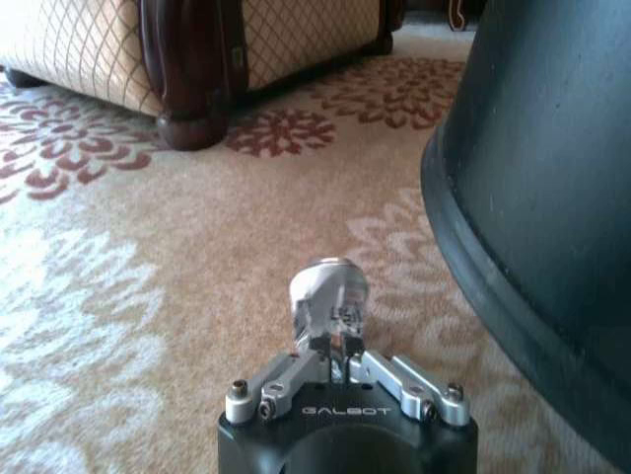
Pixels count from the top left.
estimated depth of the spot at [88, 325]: 28.1 centimetres
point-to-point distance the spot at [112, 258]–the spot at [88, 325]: 8.0 centimetres
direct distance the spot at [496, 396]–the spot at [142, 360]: 26.7 centimetres
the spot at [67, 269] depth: 33.5 centimetres
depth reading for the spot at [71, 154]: 55.4 centimetres
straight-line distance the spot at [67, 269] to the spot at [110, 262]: 4.2 centimetres
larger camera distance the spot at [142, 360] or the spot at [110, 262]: the spot at [110, 262]
